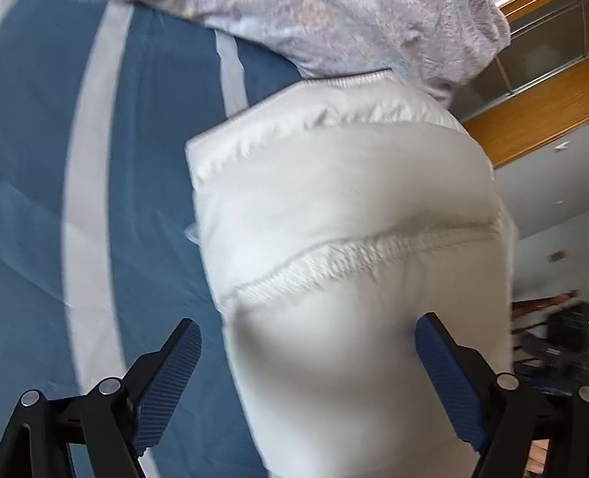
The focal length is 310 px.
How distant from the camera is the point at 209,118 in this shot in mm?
243

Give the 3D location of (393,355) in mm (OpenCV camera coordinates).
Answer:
(36, 43, 106)

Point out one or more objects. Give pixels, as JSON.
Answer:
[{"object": "puffy white quilted jacket", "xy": [347, 211]}]

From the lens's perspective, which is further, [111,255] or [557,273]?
[557,273]

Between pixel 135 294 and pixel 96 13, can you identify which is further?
pixel 96 13

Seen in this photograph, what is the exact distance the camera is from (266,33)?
11.67 inches

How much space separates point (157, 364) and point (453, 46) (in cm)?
53.1

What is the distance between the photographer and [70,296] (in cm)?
13.3

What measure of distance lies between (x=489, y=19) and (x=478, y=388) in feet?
1.945

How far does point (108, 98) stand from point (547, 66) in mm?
1700

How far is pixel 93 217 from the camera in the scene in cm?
15.6

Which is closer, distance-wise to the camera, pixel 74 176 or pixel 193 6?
pixel 74 176

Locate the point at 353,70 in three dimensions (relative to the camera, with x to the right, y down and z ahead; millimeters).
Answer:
(75, -223, 366)

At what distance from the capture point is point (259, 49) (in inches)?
13.18

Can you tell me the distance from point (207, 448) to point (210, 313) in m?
0.086

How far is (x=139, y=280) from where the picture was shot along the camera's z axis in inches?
6.49

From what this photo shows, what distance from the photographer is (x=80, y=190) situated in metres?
0.155

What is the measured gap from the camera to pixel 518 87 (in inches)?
44.03
